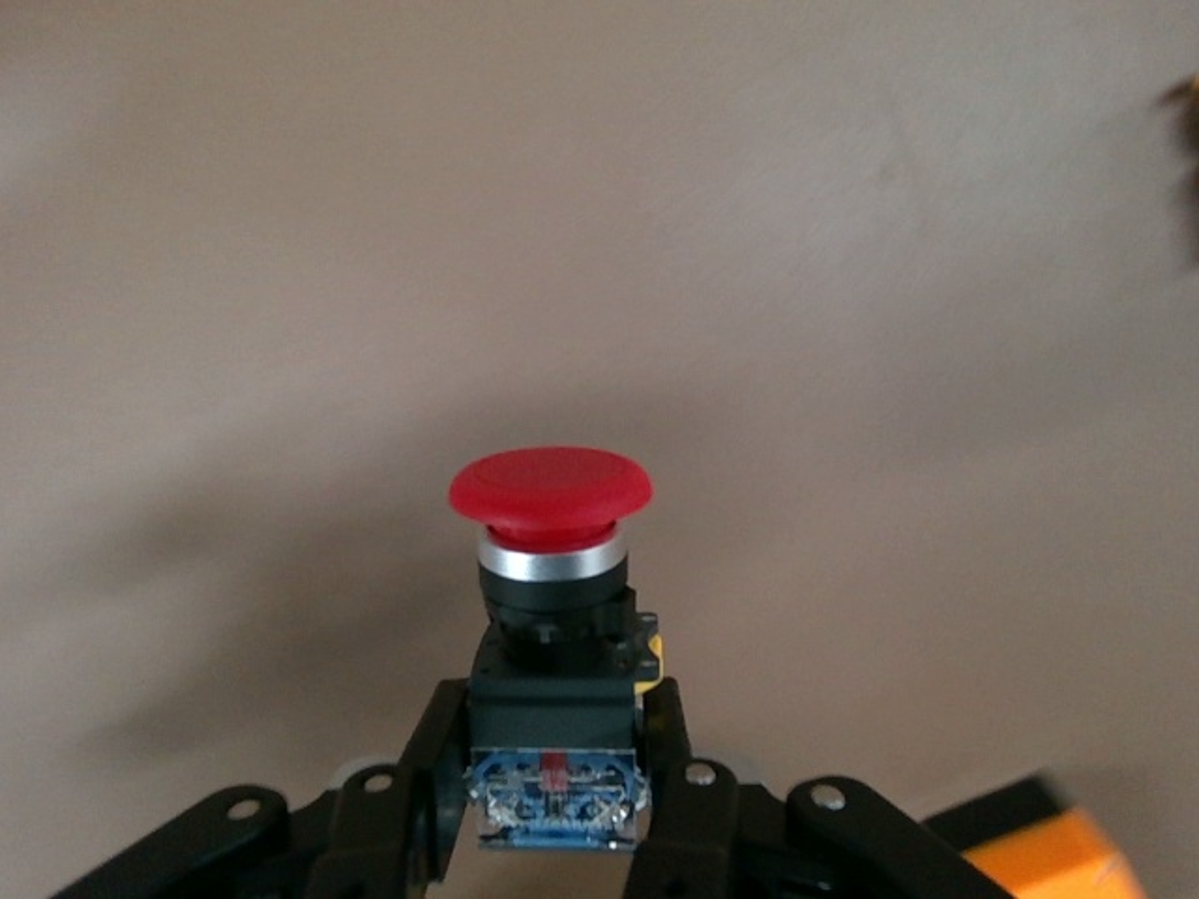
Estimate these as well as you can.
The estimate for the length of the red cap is 40 millimeters.
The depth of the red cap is 137 millimeters.
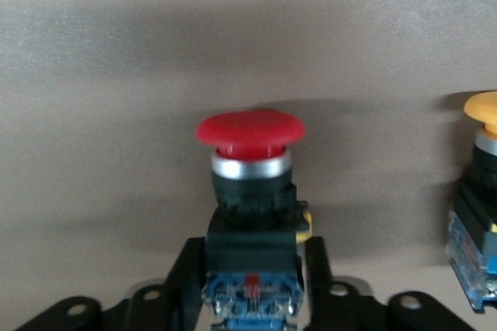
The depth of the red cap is 140 millimeters.
